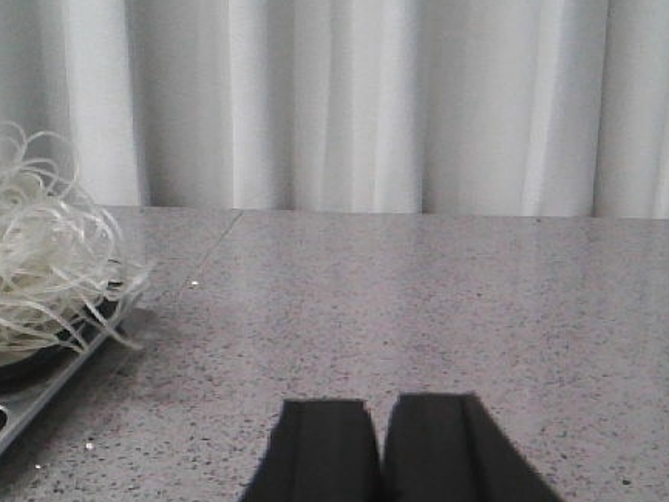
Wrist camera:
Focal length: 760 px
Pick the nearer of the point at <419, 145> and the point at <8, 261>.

the point at <8, 261>

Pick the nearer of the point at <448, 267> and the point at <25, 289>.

the point at <25, 289>

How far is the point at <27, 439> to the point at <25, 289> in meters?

about 0.068 m

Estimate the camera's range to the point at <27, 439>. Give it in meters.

about 0.342 m

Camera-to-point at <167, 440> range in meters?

about 0.341 m

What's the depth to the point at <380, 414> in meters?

about 0.366 m

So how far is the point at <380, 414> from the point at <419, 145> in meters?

about 0.397 m

